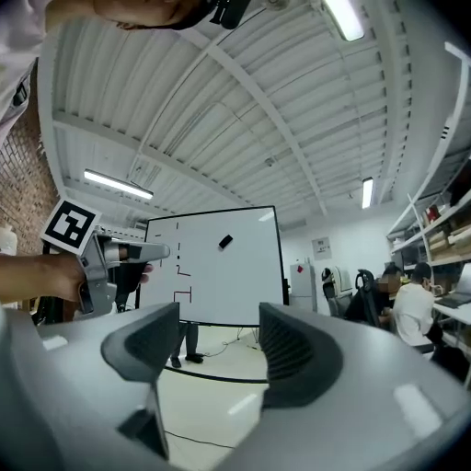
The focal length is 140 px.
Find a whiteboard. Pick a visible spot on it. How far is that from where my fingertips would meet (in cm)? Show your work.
Where the fingertips would meet: pixel (208, 301), depth: about 10.7 cm
Whiteboard: pixel (219, 287), depth: about 97.0 cm
Ahead = object depth - fingertip depth = 97.0 - 10.7 = 86.3 cm
Right of the fingertips: about 2.3 cm
Down from the fingertips: about 31.9 cm
Distance = sqrt(ahead^2 + right^2 + down^2) = sqrt(86.3^2 + 2.3^2 + 31.9^2) = 92.0 cm
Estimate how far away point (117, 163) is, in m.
1.934
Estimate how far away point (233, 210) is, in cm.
113.7
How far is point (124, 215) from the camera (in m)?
3.630
